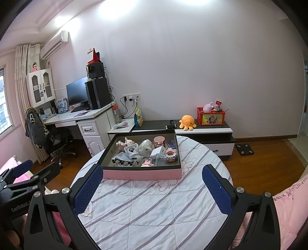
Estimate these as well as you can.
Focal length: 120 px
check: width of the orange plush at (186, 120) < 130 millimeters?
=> no
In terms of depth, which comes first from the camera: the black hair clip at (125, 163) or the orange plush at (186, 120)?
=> The black hair clip is the nearer one.
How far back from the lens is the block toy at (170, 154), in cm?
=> The block toy at (170, 154) sits about 43.3 centimeters away.
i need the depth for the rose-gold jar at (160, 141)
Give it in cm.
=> Estimated at 45.7 centimeters.
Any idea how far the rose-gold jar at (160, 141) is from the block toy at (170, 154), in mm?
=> I'd say 67 millimeters.
